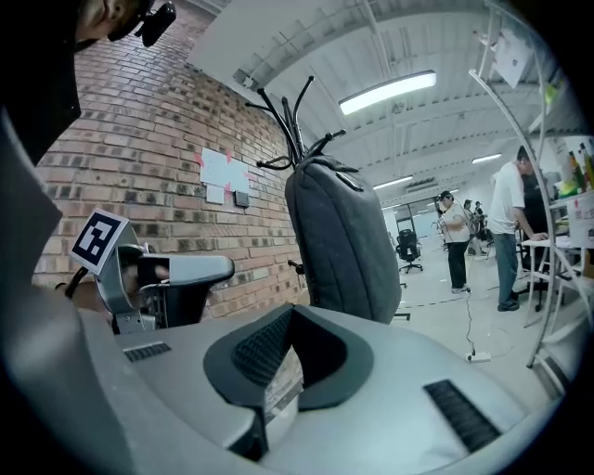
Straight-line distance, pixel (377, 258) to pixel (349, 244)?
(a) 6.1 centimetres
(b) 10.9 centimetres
a
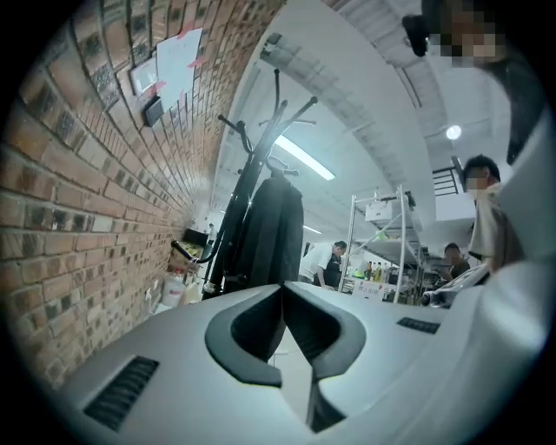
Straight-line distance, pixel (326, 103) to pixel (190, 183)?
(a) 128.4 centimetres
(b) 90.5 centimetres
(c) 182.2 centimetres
c
